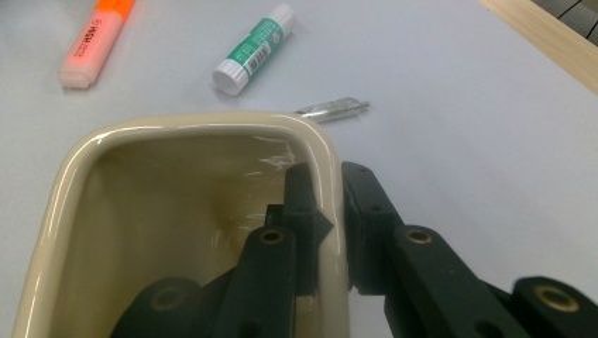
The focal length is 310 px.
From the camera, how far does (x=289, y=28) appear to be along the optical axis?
27.0 centimetres

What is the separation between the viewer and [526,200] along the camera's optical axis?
0.720 ft

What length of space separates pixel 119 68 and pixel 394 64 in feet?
0.77

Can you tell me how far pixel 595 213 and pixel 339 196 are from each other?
0.24 meters

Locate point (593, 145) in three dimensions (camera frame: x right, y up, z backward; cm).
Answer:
(23.9, 1.9, -24.7)

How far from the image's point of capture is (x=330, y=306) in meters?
0.07

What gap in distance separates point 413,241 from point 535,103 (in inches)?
10.89

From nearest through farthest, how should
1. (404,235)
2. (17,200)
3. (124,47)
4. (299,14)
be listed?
1. (404,235)
2. (17,200)
3. (124,47)
4. (299,14)

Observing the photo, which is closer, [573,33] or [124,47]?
[124,47]

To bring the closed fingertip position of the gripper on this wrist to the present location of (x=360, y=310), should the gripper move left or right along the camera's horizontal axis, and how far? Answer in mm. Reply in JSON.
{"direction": "right", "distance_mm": 27}

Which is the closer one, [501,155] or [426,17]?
[501,155]

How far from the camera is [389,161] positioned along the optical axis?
0.23 meters

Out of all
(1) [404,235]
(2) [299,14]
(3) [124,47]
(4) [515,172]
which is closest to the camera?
(1) [404,235]

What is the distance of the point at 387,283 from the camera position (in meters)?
0.07

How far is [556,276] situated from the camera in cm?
19.5

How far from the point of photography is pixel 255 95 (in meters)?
0.25

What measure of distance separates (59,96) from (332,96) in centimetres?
21.3

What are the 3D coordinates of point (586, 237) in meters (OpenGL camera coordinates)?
(0.197, -0.047, -0.209)

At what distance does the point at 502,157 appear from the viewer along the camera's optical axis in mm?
236

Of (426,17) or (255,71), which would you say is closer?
(255,71)

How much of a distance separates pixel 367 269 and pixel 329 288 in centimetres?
1.1

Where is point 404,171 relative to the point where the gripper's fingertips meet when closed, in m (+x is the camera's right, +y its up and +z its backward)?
(0.068, 0.005, -0.111)

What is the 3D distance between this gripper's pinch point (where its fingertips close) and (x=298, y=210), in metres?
0.04

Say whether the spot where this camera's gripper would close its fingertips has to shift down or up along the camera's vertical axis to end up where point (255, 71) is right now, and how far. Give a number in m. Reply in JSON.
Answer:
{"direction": "up", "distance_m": 0.085}

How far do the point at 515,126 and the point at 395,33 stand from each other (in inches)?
5.34

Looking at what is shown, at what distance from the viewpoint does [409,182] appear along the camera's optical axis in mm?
220

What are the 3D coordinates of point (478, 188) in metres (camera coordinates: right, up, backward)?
(0.131, -0.014, -0.221)
